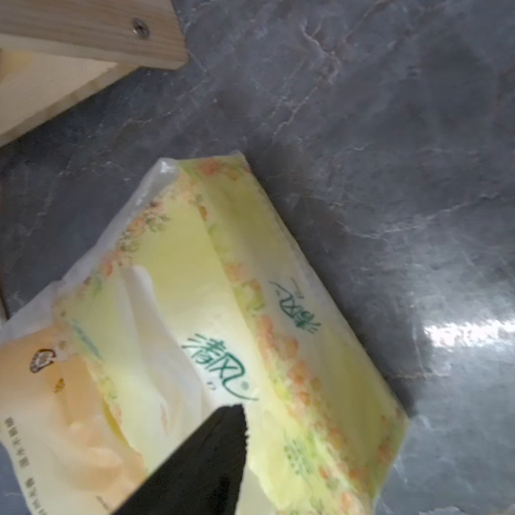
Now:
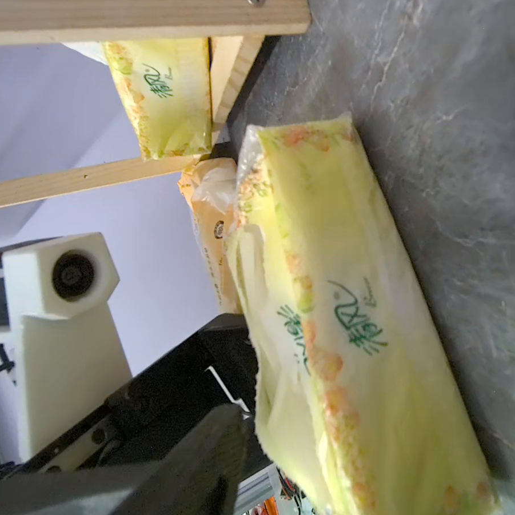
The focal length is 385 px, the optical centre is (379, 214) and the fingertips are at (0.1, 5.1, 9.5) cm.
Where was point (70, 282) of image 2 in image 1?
out of view
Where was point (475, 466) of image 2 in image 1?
[391, 399]
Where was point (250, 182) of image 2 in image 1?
[144, 217]
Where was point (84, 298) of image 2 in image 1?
out of view
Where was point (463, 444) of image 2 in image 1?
[381, 387]
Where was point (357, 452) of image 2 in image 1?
[325, 407]
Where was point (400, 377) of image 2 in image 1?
[335, 347]
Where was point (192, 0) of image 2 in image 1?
[77, 19]
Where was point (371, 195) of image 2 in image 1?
[275, 215]
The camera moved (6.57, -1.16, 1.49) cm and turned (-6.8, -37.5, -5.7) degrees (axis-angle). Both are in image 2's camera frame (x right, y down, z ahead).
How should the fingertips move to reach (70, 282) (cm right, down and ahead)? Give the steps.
Same point in image 1: out of view, so can't triangulate
Depth by eye ~ 16.6 cm
Right of the camera ~ -13.4 cm
Down from the camera ~ 2.7 cm
From the fingertips = (right, down, depth) - fingertips = (-13.4, 2.7, 16.6) - (0.1, 5.1, 9.5) = (-13.5, -2.4, 7.1) cm
Would the fingertips close on that exact spot? no
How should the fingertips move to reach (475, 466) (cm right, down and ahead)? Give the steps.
Same point in image 1: (391, 399)
Lens distortion: small
Without the rotation = (391, 399) rotated by (6.8, 37.5, 5.7) degrees = (660, 398)
Parallax in x = 660 - 475 = 185 px
Pixels from centre = 660 - 379 = 281 px
Depth = (focal length * move right - pixels from centre * move ahead) / parallax = (385 * 6.57 - 281 * 1.49) / 185 = (2529.45 - 418.69) / 185 = 2110.76 / 185 = 11.4 cm
Right of the camera ~ 2.8 cm
Down from the camera ~ 7.0 cm
From the fingertips = (right, down, depth) - fingertips = (2.8, 7.0, 11.4) - (0.1, 5.1, 9.5) = (2.7, 1.9, 1.9) cm
Would the fingertips close on that exact spot? no
